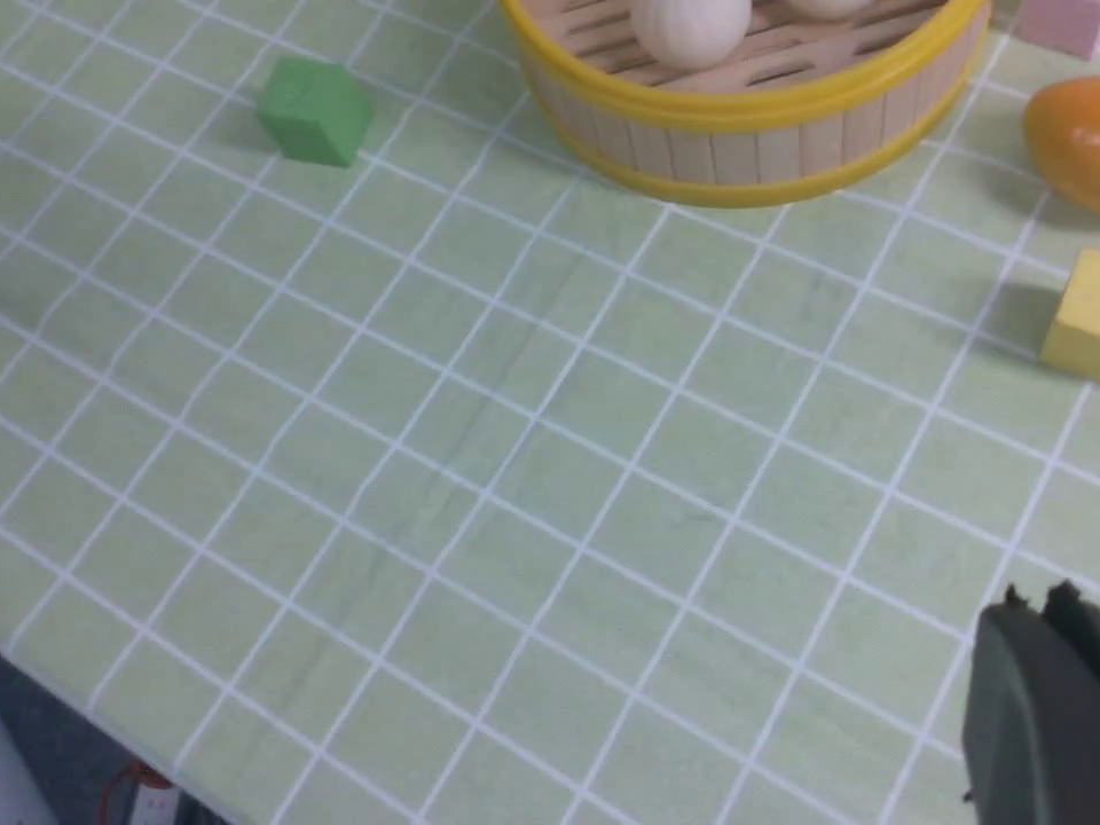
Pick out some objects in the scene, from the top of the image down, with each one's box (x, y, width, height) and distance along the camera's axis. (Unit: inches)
1. round wooden basket: [502, 0, 489, 207]; 16.3 in
2. green block: [258, 57, 113, 110]; 19.1 in

